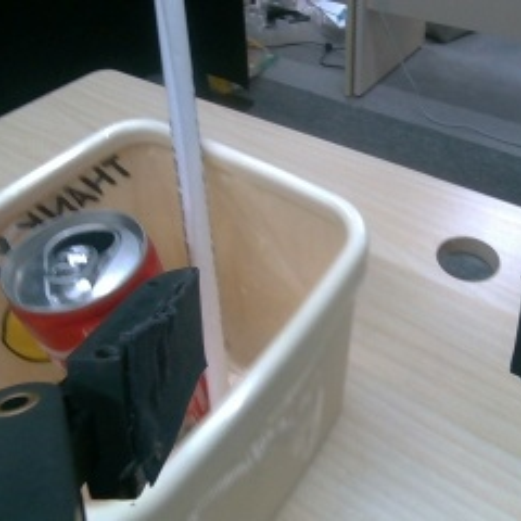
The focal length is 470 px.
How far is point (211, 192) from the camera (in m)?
0.254
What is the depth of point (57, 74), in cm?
111.7
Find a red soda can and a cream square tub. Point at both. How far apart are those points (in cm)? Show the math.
Red soda can: pixel (79, 270), depth ≈ 18.0 cm
Cream square tub: pixel (291, 359), depth ≈ 16.2 cm
Offset in the image plane ≈ 8.8 cm
Depth offset = 18.0 - 16.2 = 1.8 cm
Distance = √(offset in the image plane² + depth offset²) = √(8.8² + 1.8²) = 9.0 cm
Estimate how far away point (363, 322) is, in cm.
34.2
